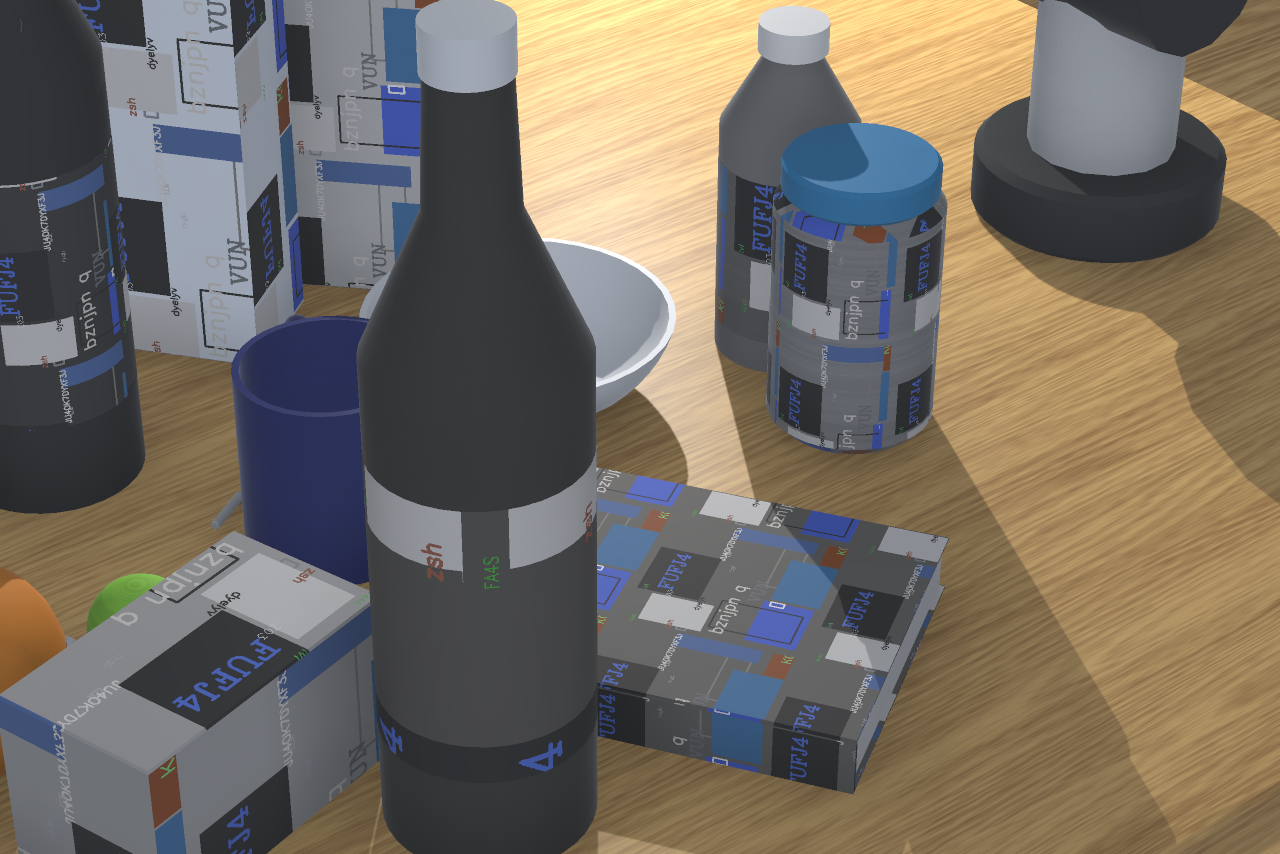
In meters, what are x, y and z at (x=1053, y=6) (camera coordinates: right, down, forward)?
(0.189, -0.192, 1.301)

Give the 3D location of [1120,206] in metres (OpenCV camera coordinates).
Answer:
(0.221, -0.101, 1.308)

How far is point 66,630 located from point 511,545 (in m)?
0.261

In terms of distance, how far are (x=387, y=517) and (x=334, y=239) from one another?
40.5 cm

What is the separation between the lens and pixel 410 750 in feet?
3.129

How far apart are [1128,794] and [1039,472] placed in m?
0.205

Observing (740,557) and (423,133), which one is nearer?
(423,133)

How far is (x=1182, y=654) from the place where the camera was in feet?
3.533

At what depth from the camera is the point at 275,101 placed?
1220mm

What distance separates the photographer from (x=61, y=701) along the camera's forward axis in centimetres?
93.6

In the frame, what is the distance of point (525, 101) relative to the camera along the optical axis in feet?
4.810

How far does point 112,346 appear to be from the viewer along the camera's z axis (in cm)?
113.2

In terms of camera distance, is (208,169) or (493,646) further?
(208,169)

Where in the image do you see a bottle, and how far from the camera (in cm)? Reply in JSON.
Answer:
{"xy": [480, 483], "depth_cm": 88.4}

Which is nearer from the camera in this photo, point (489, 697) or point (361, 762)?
point (489, 697)

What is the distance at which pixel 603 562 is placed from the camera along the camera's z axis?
3.557ft

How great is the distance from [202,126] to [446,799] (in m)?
0.360

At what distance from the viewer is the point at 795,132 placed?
46.65 inches
